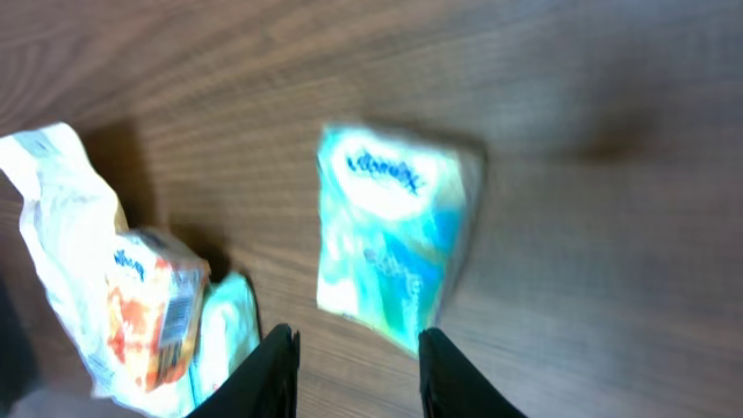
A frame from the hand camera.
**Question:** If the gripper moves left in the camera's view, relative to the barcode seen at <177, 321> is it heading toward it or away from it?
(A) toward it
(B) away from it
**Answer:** A

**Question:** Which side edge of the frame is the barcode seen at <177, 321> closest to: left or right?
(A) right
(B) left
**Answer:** B

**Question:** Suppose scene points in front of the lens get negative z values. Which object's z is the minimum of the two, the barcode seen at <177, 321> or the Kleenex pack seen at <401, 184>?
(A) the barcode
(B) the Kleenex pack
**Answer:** A

